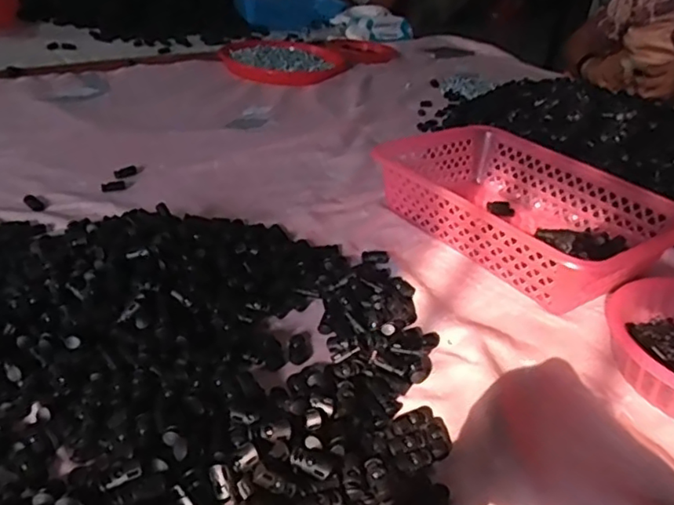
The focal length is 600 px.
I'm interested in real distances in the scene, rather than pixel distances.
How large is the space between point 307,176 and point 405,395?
38.4 centimetres

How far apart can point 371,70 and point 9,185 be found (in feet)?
2.415

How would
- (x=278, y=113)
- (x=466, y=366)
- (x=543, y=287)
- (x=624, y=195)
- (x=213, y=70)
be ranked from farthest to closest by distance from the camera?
(x=213, y=70) → (x=278, y=113) → (x=624, y=195) → (x=543, y=287) → (x=466, y=366)

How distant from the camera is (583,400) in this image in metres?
0.472

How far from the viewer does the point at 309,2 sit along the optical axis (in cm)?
149.4

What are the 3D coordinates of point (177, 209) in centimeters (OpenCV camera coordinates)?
(-18.0, -4.8, 67.2)

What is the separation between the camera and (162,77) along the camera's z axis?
1.029 m

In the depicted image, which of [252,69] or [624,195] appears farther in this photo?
[252,69]

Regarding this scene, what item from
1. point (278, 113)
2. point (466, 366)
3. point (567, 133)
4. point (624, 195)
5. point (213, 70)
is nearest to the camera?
point (466, 366)

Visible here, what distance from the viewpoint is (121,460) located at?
35.7 cm

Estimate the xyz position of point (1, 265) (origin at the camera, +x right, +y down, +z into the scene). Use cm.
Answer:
(-29.0, 1.1, 50.8)

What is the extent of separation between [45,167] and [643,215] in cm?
69.0

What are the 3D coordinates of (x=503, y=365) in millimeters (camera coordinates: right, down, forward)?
(135, 92, 491)

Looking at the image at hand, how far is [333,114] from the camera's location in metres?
0.965

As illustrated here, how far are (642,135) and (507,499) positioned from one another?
63.1 cm

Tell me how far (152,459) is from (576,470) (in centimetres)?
28.3

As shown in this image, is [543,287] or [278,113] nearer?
[543,287]

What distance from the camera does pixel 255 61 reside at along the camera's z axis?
112.1cm

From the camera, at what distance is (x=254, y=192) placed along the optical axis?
2.366 feet

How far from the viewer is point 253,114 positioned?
941 mm

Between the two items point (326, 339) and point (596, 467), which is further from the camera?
point (326, 339)

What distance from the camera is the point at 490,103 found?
0.945 m

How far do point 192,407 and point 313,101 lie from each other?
706mm
